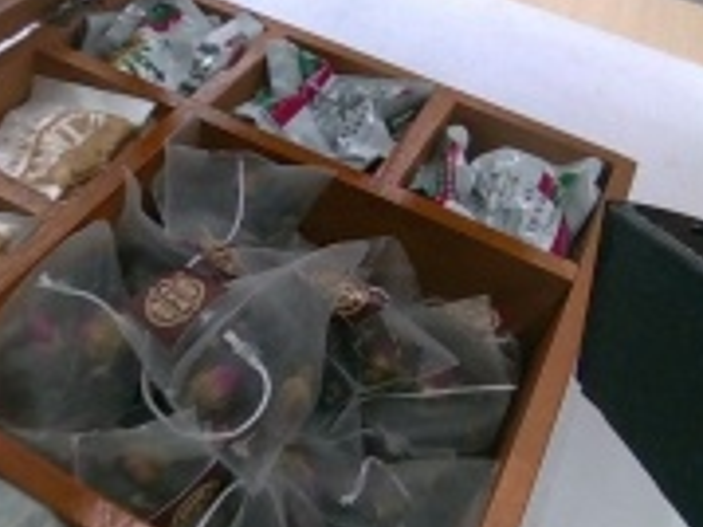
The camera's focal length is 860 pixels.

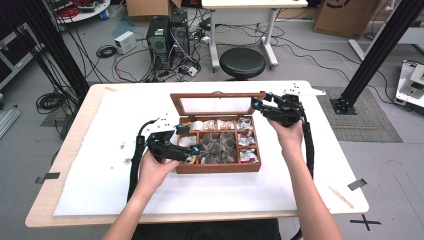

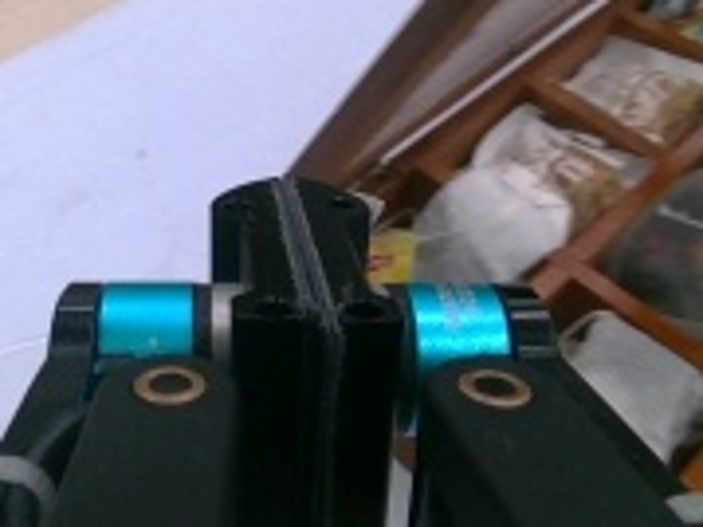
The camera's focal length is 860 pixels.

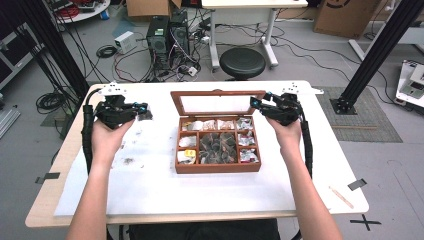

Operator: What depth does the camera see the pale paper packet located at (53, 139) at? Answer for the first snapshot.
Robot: 24.2 cm.
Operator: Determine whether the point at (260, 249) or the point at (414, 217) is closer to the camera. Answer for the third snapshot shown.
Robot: The point at (260, 249).
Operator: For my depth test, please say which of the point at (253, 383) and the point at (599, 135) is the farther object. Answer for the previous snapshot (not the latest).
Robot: The point at (599, 135).
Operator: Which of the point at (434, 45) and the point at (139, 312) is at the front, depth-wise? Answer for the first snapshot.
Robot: The point at (139, 312).
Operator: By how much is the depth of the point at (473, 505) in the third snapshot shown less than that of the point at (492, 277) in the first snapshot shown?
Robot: 18.1 cm.
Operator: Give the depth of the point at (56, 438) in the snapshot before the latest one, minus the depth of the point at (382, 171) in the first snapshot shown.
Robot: -18.3 cm.
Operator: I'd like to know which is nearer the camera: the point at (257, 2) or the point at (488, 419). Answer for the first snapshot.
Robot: The point at (488, 419).
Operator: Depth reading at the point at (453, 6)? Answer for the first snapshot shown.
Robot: 46.4 cm.
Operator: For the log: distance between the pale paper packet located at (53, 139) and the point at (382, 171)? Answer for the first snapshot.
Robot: 9.9 cm.
